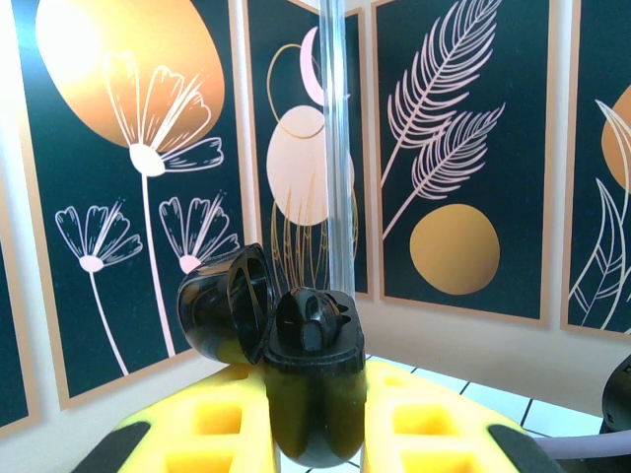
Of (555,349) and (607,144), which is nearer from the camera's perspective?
(607,144)

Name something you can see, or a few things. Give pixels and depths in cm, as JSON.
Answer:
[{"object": "black charging case", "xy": [315, 395], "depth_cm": 7.1}]

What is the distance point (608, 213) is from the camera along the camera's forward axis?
0.602 m

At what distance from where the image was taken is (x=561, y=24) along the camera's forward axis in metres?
0.603

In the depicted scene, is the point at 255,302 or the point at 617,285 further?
the point at 617,285

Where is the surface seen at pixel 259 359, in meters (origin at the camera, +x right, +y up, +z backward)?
(-0.011, -0.025, -0.082)

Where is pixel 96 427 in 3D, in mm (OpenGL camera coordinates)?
(-289, -250, -512)

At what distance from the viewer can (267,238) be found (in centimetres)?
74.7

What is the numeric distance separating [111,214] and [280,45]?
0.459 meters

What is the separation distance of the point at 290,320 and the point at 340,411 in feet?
0.064

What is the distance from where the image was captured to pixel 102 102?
1.642 ft

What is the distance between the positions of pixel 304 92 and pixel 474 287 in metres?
0.520

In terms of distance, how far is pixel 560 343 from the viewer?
0.666 m

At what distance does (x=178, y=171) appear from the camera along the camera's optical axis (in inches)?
23.31

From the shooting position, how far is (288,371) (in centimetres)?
7.0

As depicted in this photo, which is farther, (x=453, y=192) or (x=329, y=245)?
(x=329, y=245)

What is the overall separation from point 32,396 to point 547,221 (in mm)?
786

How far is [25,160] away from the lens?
0.439 meters
